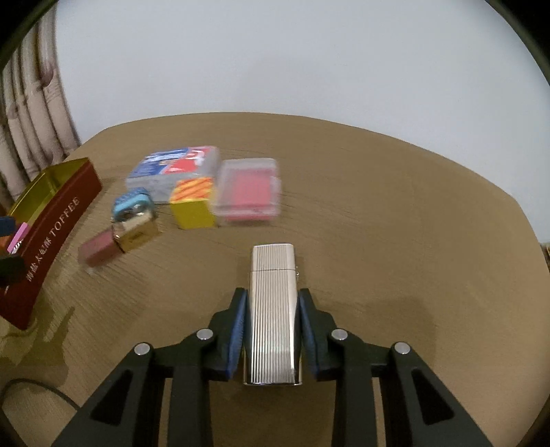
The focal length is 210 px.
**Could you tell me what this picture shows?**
A black two-fingered gripper is around a silver ribbed lighter on a brown table, with a dark red toffee box and several small colourful items behind it.

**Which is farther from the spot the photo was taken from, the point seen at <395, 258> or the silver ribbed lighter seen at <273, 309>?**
The point seen at <395, 258>

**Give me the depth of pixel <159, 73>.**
13.0 in

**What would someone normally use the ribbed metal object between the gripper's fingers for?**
It looks like a lighter, which is used to make a small flame.

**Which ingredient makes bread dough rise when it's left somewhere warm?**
Yeast

